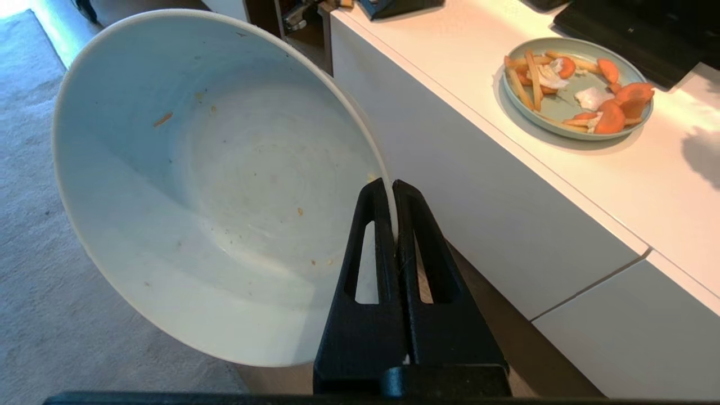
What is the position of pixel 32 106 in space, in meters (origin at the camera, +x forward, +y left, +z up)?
(1.062, 0.963, 0.290)

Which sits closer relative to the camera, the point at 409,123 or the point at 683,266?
the point at 683,266

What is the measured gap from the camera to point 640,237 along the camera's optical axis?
1.335 feet

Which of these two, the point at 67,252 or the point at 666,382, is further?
the point at 67,252

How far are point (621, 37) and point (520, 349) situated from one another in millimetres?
588

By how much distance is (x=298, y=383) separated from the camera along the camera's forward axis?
693 millimetres

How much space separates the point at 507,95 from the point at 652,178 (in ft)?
0.687

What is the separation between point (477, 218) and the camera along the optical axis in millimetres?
604

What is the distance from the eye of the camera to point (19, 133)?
3.308 ft

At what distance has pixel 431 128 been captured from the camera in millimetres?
568

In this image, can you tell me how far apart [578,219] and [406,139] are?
311mm

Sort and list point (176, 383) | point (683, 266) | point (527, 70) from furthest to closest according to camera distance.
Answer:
point (176, 383), point (527, 70), point (683, 266)

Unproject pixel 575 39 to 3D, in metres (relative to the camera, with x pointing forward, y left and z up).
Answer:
(0.550, -0.328, 0.253)

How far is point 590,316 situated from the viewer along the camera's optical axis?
515 millimetres

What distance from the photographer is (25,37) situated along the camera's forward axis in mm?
1225

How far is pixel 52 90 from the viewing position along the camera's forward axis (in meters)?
1.104

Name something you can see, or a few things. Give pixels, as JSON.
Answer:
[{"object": "dish", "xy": [214, 185]}]

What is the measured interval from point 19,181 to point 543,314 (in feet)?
4.071
